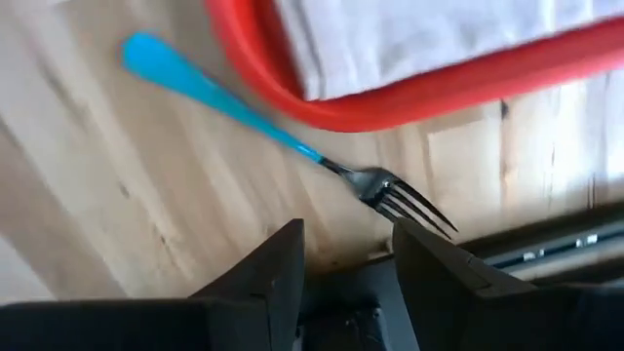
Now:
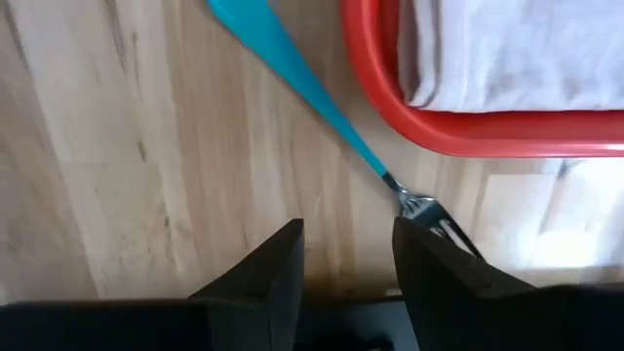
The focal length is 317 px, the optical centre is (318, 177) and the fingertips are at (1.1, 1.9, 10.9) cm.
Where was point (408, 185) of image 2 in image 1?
[352, 163]
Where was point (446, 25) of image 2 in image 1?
[314, 26]
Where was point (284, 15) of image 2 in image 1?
[189, 53]
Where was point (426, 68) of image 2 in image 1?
[307, 67]
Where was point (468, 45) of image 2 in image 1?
[345, 31]
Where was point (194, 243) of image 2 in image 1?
[190, 252]
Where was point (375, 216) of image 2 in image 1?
[333, 196]
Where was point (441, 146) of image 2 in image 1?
[357, 126]
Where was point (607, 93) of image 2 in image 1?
[510, 28]
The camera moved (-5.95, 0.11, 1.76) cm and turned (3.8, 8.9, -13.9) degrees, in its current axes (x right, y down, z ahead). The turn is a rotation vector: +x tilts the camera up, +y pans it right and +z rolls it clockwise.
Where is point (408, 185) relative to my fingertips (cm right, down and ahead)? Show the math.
In image 1: (352, 163)
Lens distortion: small
Without the rotation = (352, 163) rotated by (-3.8, -8.9, 13.9) degrees = (303, 186)
Parallax in x = 303 - 408 = -105 px
Pixels from centre = 303 - 318 = -15 px
Depth = (focal length * move right - pixels from centre * move ahead) / parallax = (317 * (-5.95) - (-15) * 1.76) / (-105) = (-1886.15 - (-26.4)) / (-105) = -1859.75 / (-105) = 17.7 cm
Right of the camera = (x - centre x) * depth / focal length = (408 - 318) * 17.7 / 317 = 5.0 cm
Down from the camera = (y - centre y) * depth / focal length = (185 - 177) * 17.7 / 317 = 0.4 cm
From the fingertips = (right, down, depth) - fingertips = (5.0, 0.4, 17.7) - (1.1, 1.9, 10.9) = (3.9, -1.5, 6.8) cm
Between the fingers? no
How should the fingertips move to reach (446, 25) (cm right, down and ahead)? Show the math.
In image 1: (314, 26)
Lens distortion: small
Without the rotation = (314, 26) rotated by (-3.8, -8.9, 13.9) degrees = (299, 48)
Parallax in x = 299 - 446 = -147 px
Pixels from centre = 299 - 318 = -19 px
Depth = (focal length * move right - pixels from centre * move ahead) / parallax = (317 * (-5.95) - (-19) * 1.76) / (-147) = (-1886.15 - (-33.44)) / (-147) = -1852.71 / (-147) = 12.6 cm
Right of the camera = (x - centre x) * depth / focal length = (446 - 318) * 12.6 / 317 = 5.1 cm
Down from the camera = (y - centre y) * depth / focal length = (25 - 177) * 12.6 / 317 = -6.0 cm
From the fingertips = (right, down, depth) - fingertips = (5.1, -6.0, 12.6) - (1.1, 1.9, 10.9) = (4.0, -7.9, 1.7) cm
Between the fingers? no
